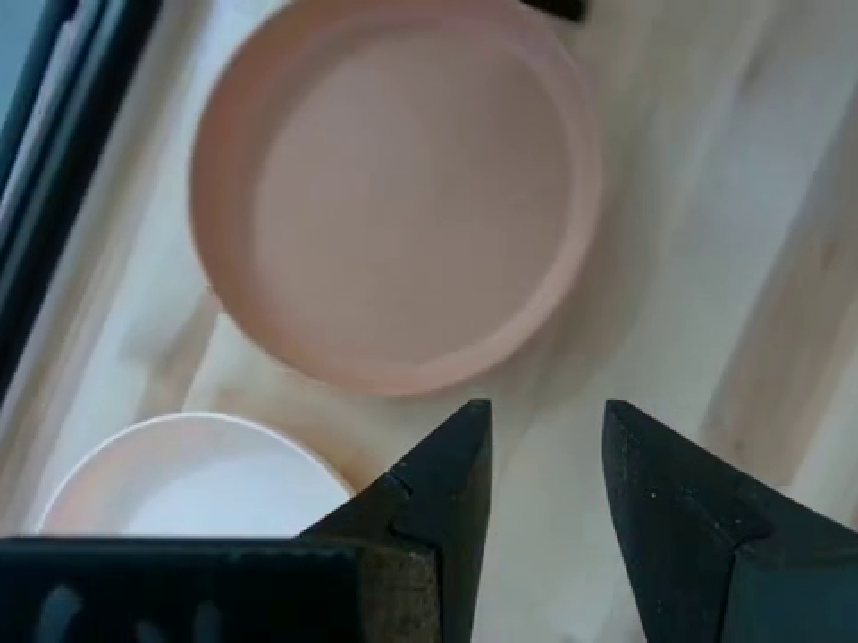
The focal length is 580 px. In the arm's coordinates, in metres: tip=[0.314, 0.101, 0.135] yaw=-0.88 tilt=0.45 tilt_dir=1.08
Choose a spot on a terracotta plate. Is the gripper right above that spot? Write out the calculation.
Terracotta plate: at (395, 188)
Spot straight below the gripper: (587, 391)
Gap right in the image ≈ -0.086 m
Gap up in the image ≈ 0.094 m
Image right, in the arm's axes = (cos(yaw), sin(yaw)) = (cos(-0.88), sin(-0.88)) = (0.637, -0.771)
Image up, in the arm's axes = (-sin(yaw), cos(yaw)) = (0.771, 0.637)
Move = gap right · image right + gap up · image up = -0.086 · (0.637, -0.771) + 0.094 · (0.771, 0.637) = (0.018, 0.126) m
Goal = tip + move = (0.314, 0.101) + (0.018, 0.126) = (0.332, 0.227) m
Length of the move = √(0.018² + 0.126²) = 0.127 m
Lined up (within 0.02 m)? 0.127 ≥ 0.02, so no
